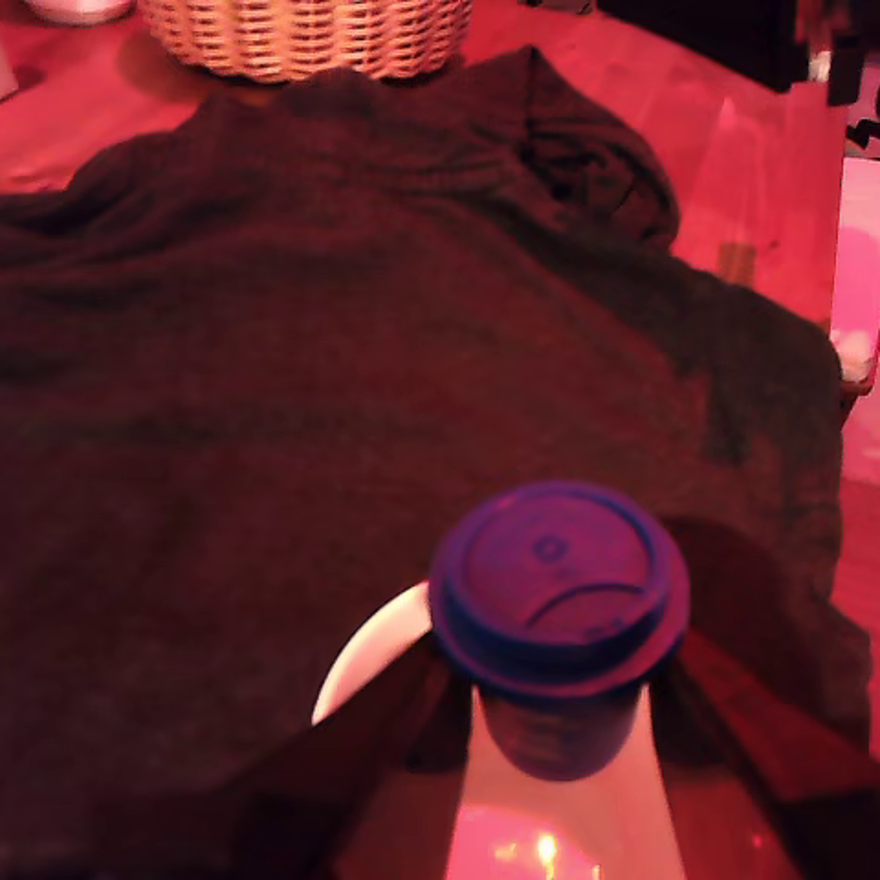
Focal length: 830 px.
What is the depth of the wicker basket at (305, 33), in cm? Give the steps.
Actual size ≈ 19.5 cm
Opposite edges: (158, 42), (462, 42)
Apparent size = 462 - 158 = 304 px
Depth = focal length * actual size / apparent size = 830 * 19.5 / 304 = 53.2 cm
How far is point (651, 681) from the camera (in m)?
0.112
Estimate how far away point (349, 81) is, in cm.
41.4
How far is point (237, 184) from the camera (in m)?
0.375
